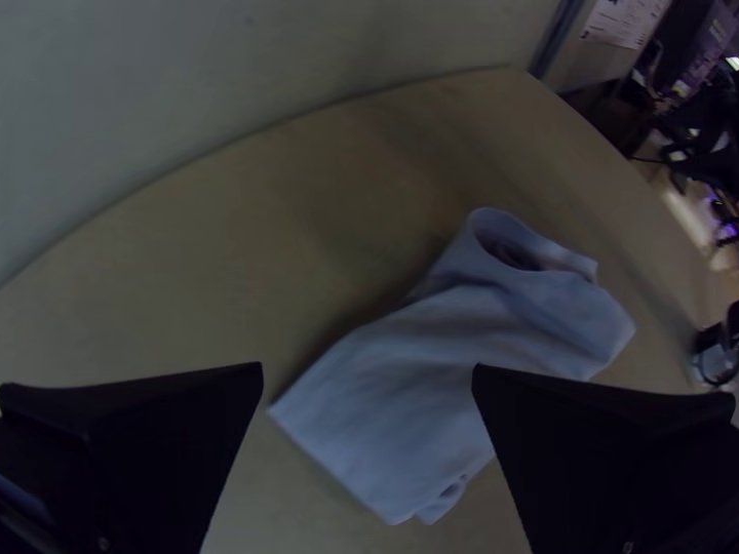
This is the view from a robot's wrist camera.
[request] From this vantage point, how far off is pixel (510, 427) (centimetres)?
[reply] 7.9 centimeters.
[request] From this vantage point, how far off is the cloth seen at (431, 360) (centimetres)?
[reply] 27.3 centimeters.
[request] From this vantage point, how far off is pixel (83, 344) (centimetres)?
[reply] 25.5 centimeters.
